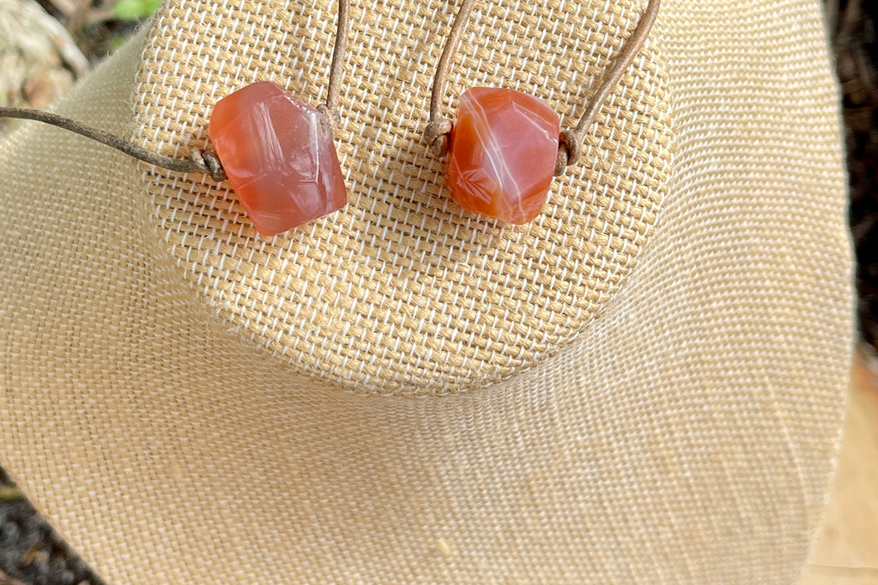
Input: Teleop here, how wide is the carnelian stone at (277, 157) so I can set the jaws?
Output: 0.017 meters
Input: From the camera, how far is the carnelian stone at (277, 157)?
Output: 0.203 meters
